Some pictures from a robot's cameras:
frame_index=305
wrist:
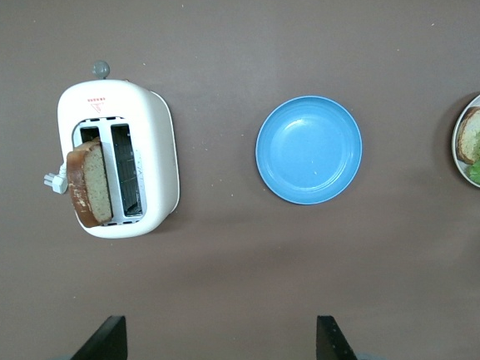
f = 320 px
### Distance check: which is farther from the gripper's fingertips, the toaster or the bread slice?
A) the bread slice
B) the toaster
B) the toaster

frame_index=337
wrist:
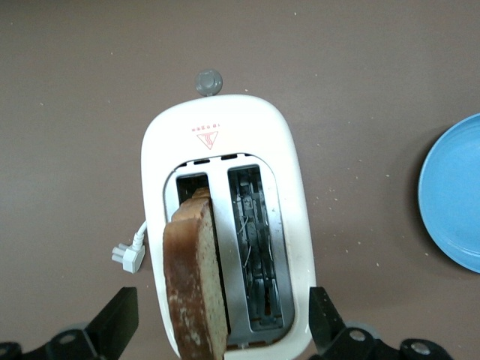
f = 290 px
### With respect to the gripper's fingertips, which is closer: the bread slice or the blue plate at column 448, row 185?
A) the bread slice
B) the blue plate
A) the bread slice

